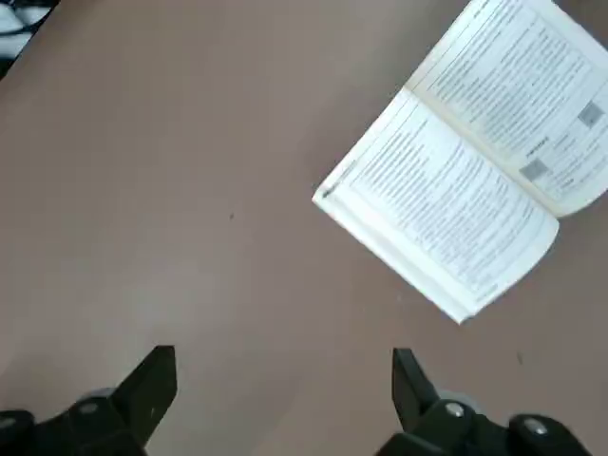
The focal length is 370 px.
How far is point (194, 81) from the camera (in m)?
0.42
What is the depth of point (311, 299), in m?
0.45
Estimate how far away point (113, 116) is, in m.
0.42
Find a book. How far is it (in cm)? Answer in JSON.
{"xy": [465, 181], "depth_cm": 39.9}
